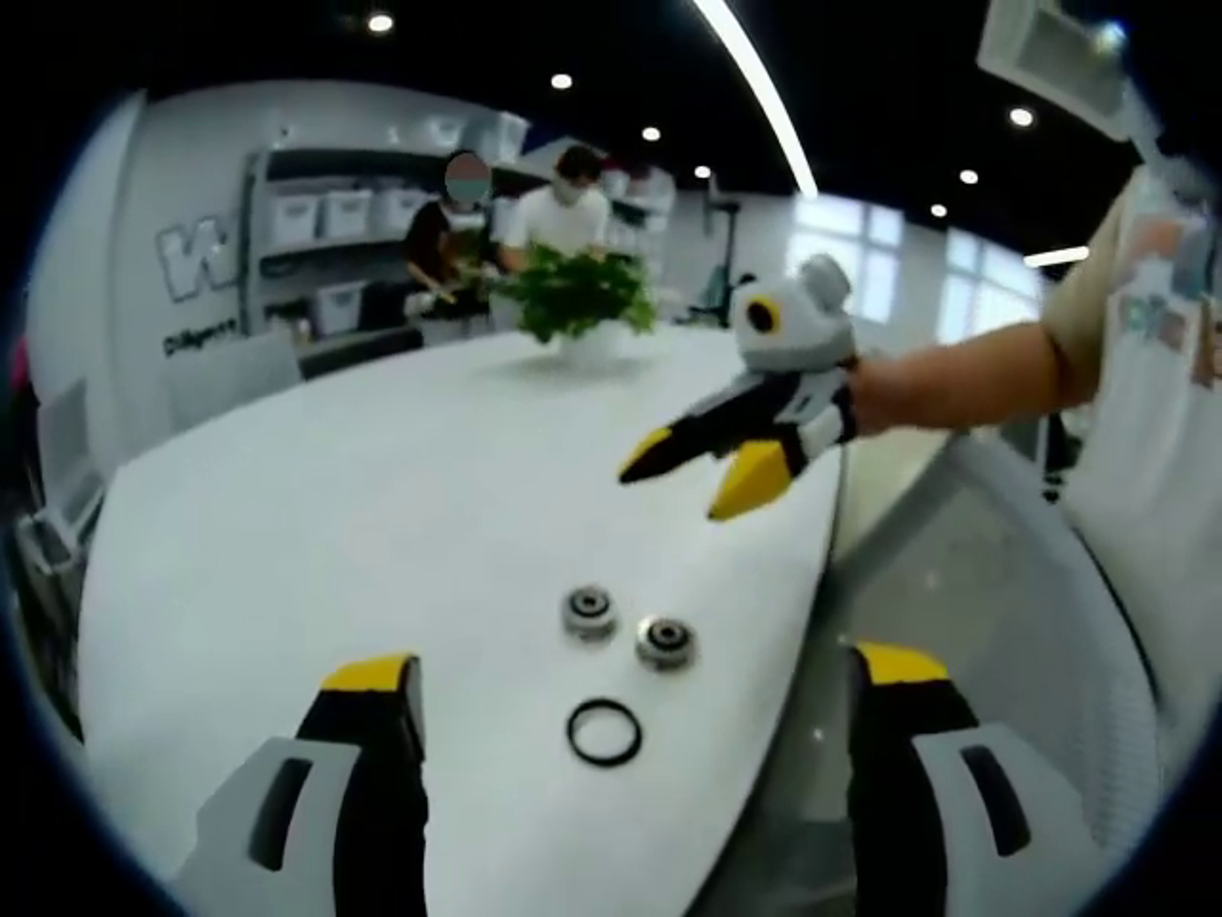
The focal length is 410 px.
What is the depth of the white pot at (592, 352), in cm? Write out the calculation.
Actual size ~ 14.8 cm
Edge pixels: (560, 345), (621, 345)
Size in pixels = 621 - 560 = 61 px
Distance = focal length * actual size / size in pixels = 410 * 14.8 / 61 = 99.5 cm
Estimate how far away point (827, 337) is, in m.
0.219
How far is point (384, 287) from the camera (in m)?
1.845
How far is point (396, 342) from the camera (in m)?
2.376
